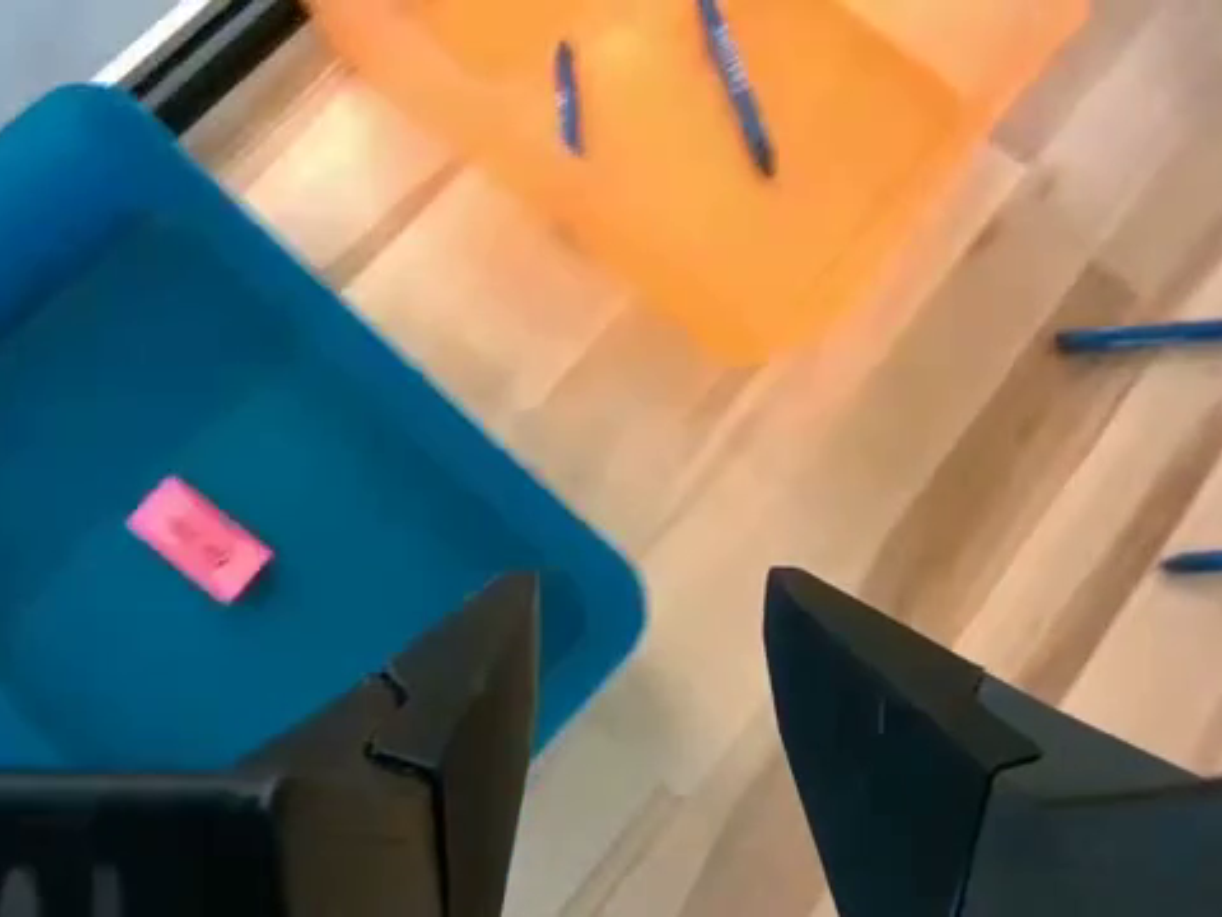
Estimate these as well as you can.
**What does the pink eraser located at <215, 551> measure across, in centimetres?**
Somewhere near 2.4 cm.

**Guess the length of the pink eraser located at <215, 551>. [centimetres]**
Around 5.0 cm, longest side.

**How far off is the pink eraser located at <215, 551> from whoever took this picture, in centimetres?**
It's 29.1 cm away.

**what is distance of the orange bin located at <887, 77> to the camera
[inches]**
14.1 in or so.

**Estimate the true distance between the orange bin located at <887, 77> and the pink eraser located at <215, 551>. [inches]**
Approximately 13.3 in.

